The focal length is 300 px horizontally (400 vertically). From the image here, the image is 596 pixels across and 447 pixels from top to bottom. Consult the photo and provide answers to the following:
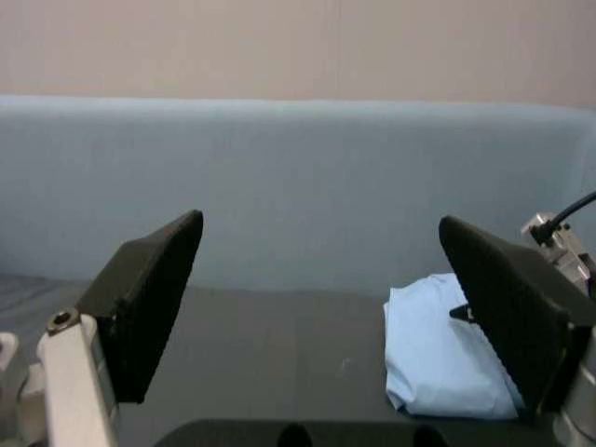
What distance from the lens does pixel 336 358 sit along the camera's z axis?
519 mm

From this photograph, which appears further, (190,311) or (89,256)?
(89,256)

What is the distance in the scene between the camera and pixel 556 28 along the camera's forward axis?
774 millimetres

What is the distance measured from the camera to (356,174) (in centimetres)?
74.9

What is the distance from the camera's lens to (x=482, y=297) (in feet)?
0.348

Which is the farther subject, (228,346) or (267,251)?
(267,251)

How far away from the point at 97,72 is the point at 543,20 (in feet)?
3.953

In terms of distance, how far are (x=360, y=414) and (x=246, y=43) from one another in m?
0.729

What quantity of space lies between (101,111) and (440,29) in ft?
2.923

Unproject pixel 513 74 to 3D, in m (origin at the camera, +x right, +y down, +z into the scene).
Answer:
(0.589, -0.307, 0.802)

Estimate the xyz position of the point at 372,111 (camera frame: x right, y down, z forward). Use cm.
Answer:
(19.2, -21.1, 73.8)

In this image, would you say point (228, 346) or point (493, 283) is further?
point (228, 346)

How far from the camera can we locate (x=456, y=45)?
0.793 meters

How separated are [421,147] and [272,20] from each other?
18.08 inches

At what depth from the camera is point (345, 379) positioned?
18.54 inches

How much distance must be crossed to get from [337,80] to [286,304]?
47.5cm

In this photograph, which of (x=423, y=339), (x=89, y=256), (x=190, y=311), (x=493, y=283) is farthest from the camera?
(x=89, y=256)

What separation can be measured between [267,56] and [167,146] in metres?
0.322

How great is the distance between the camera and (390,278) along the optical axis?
0.785m

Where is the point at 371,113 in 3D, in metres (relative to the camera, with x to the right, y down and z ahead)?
(0.187, -0.207, 0.735)

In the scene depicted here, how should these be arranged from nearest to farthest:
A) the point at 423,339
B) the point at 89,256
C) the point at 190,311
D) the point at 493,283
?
the point at 493,283
the point at 423,339
the point at 190,311
the point at 89,256

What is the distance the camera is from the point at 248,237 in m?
0.785

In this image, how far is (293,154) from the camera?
0.747 meters
